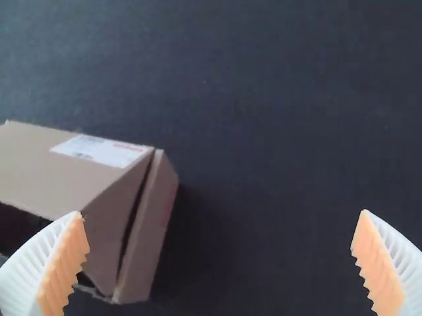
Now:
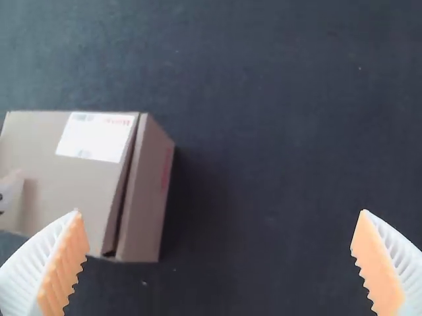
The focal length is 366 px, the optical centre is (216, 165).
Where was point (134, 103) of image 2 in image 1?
[139, 132]
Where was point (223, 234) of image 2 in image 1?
[222, 278]
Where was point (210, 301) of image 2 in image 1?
out of view
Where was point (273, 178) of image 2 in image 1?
[277, 226]
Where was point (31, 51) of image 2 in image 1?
[33, 59]
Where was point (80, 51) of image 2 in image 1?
[86, 68]
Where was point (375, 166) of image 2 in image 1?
hidden
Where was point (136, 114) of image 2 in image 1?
[150, 150]
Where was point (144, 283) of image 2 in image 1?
out of view
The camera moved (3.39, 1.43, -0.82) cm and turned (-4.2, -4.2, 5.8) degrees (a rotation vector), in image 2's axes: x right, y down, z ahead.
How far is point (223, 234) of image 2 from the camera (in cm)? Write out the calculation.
Match in image 1: (222, 278)
Lens distortion: too large to triangulate
Depth ≈ 34.9 cm
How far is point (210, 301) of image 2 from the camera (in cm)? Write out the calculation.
Match in image 1: out of view, so can't triangulate
Depth ≈ 33.3 cm
